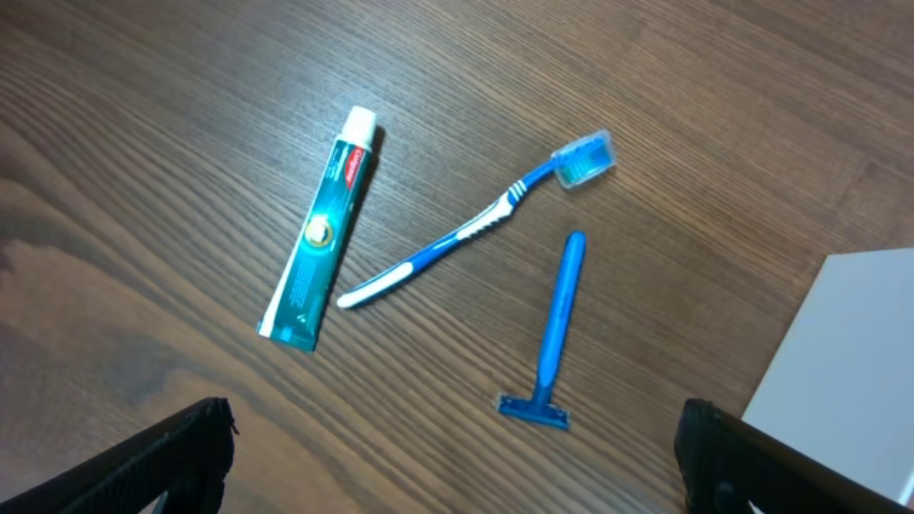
1. If someone blew on the teal toothpaste tube from the side facing away from the middle of the photo, which way would it drift in the image, right or left?
right
2. Pushed sideways the long way to the frame's border, which border does the teal toothpaste tube hit, left or right?
right
